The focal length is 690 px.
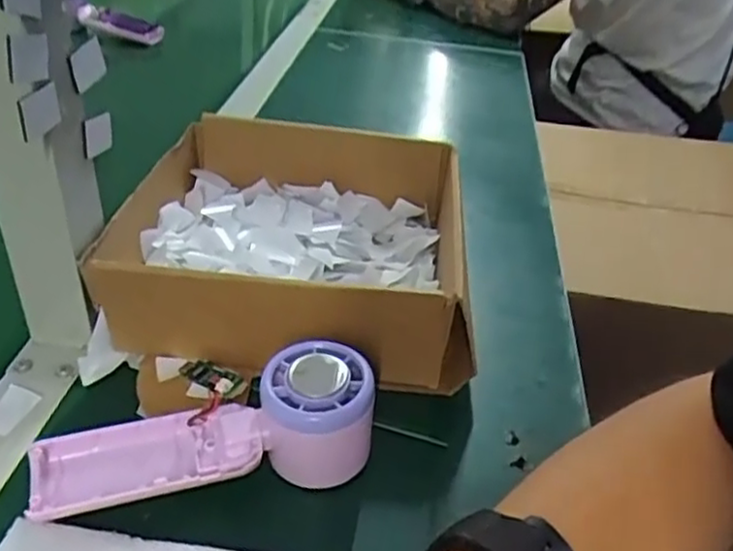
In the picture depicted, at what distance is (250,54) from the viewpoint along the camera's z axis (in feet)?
7.818

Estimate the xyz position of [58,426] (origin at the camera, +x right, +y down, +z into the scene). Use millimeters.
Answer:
(-169, 83, 381)

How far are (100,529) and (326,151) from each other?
32.3 centimetres

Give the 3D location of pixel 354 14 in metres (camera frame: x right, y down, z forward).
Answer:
(-0.018, -0.388, 1.029)

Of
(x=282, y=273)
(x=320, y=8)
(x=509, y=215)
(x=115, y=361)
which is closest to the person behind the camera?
(x=115, y=361)

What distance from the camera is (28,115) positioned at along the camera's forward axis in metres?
0.337

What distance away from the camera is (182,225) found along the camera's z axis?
19.75 inches

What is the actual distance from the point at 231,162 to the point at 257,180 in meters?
0.028

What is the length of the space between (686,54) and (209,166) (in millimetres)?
871

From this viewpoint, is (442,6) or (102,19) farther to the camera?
(442,6)

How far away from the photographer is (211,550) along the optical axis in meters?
0.310

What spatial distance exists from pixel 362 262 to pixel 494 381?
12.8 centimetres

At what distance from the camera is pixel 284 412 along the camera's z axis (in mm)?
330

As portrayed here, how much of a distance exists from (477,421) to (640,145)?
637 mm

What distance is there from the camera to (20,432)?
37.1 cm

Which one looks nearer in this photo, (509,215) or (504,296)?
(504,296)

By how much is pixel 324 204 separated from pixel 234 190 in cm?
7.0

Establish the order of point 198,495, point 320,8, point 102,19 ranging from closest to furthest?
1. point 198,495
2. point 102,19
3. point 320,8

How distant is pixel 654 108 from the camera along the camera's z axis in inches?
46.61

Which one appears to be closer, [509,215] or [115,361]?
[115,361]

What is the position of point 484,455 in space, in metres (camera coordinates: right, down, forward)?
(0.064, 0.098, 0.378)

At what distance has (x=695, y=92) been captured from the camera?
3.875ft

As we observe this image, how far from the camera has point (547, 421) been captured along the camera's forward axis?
400mm
